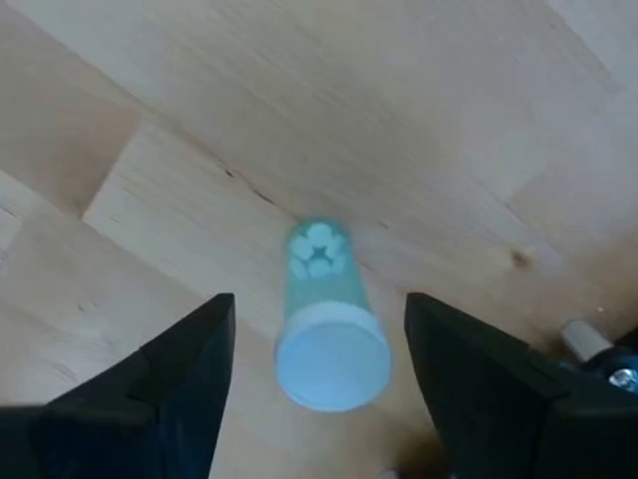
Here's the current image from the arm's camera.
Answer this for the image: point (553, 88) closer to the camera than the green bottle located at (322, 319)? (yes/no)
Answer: No
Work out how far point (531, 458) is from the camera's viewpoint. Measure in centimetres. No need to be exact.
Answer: 7cm
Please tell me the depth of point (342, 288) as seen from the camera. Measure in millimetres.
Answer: 119mm
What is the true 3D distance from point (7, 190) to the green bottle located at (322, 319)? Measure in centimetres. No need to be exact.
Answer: 12cm
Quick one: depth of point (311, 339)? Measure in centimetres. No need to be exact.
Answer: 10cm
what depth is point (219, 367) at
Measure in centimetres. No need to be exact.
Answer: 8cm
